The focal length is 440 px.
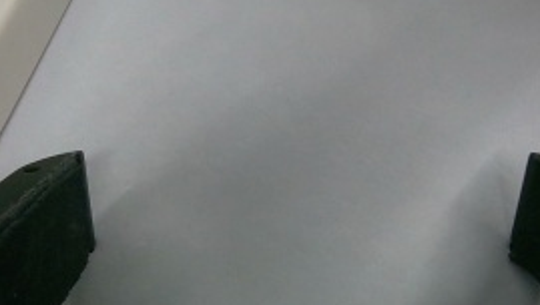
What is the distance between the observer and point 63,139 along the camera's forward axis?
110 millimetres

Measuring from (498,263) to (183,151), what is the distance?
7.9cm

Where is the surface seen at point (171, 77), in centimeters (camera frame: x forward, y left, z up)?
(11.8, 2.7, 2.1)

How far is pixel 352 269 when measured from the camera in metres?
0.099

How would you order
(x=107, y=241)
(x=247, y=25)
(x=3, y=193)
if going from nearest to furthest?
(x=3, y=193) → (x=107, y=241) → (x=247, y=25)

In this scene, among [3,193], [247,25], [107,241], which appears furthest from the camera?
[247,25]

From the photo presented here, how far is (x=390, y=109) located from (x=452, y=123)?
16mm

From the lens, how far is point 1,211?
0.062 m

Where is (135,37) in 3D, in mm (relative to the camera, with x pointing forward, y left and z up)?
(122, 38, 33)

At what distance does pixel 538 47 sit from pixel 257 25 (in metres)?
0.080

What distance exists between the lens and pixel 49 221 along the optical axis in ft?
0.236

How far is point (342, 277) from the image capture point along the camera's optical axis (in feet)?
0.324

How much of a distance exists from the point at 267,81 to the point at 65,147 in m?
0.055

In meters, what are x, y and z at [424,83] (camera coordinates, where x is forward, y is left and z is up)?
(0.118, -0.042, 0.019)

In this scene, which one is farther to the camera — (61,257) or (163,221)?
(163,221)

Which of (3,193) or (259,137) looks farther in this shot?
(259,137)

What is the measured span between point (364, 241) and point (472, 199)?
0.029 meters

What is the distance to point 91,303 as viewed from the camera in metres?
0.096

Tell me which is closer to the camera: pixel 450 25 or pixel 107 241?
pixel 107 241

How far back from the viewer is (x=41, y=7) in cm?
11.2

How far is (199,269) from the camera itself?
99 millimetres

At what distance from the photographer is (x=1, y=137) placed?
0.107 metres

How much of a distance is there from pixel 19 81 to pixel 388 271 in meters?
0.102
